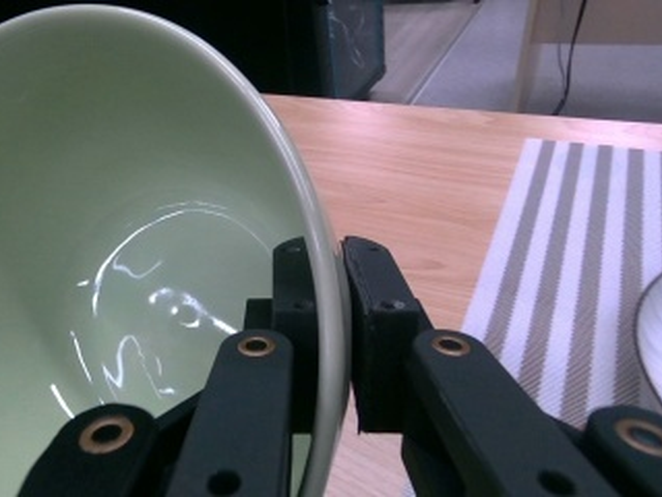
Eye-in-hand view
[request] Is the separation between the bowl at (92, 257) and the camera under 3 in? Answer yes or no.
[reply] no
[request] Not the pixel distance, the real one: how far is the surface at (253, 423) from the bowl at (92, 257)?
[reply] 5.5 in
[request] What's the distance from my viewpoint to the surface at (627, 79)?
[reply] 74.5 in
